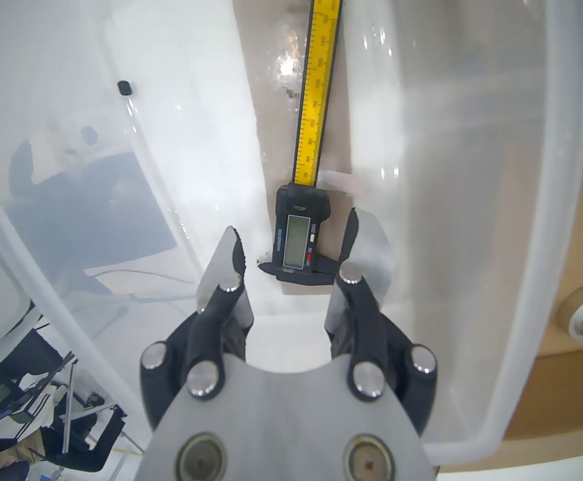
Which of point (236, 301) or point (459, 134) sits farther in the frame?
point (459, 134)

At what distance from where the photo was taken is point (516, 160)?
4.78 inches

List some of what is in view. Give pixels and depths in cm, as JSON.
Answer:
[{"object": "digital caliper", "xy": [299, 227], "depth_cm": 13.9}]

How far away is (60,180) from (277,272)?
0.681 feet

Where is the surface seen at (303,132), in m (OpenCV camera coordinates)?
(0.007, -0.057, 0.125)

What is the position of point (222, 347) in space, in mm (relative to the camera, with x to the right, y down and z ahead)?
(-21, 36, 66)

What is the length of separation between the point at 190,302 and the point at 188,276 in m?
0.03

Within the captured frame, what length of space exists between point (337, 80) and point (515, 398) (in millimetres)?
165

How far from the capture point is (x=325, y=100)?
0.12 meters

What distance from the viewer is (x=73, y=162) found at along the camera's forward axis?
0.549 feet

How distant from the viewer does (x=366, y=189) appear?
142 millimetres

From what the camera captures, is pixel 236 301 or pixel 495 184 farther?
pixel 495 184

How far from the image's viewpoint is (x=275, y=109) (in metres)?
0.13

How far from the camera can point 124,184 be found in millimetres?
167

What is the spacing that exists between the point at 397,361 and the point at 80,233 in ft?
0.89

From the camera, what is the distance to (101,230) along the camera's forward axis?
0.19 metres

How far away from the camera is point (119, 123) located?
0.485 feet
